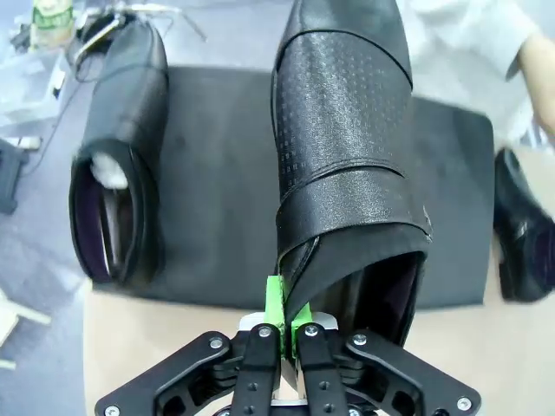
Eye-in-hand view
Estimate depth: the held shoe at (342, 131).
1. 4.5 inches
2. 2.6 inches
1
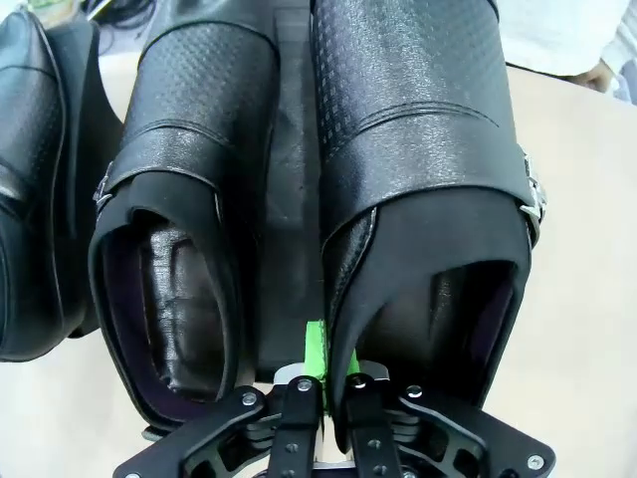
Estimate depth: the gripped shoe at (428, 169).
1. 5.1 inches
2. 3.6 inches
2
